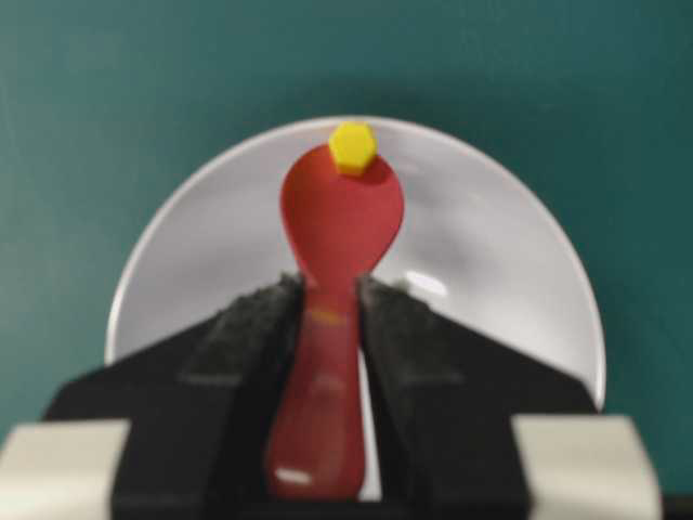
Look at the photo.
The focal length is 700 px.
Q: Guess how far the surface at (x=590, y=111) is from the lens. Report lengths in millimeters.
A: 309 mm
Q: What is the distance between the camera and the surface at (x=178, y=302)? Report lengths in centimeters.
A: 23.8 cm
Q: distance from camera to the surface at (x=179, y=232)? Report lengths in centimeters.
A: 23.2 cm
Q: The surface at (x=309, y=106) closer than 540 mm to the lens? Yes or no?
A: yes
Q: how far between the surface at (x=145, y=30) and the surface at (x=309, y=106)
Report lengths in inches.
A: 3.2 in
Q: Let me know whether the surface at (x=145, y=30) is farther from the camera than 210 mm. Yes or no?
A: yes
